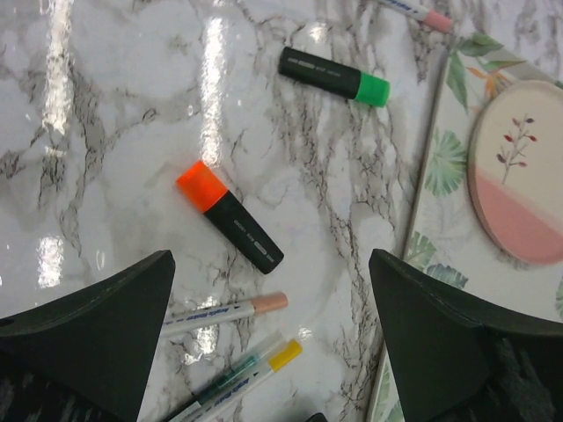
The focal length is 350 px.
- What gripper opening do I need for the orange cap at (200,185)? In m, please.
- 0.032 m
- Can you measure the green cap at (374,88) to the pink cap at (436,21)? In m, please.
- 0.116 m
